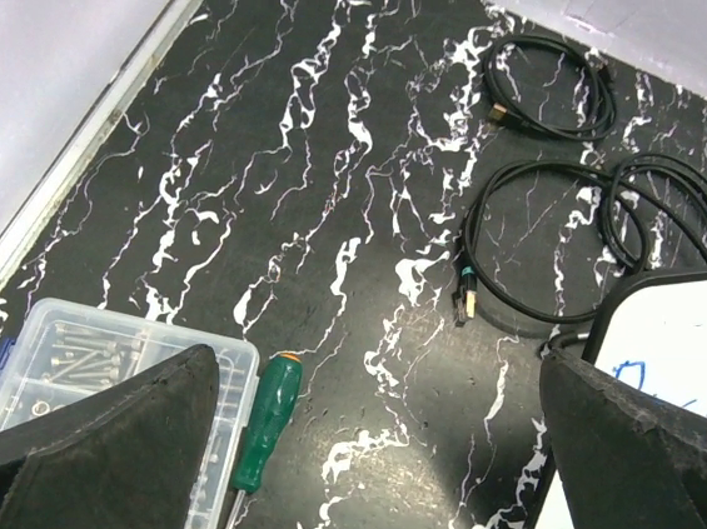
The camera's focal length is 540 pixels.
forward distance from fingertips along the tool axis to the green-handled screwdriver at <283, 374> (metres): 0.10
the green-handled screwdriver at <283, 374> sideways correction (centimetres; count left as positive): 6
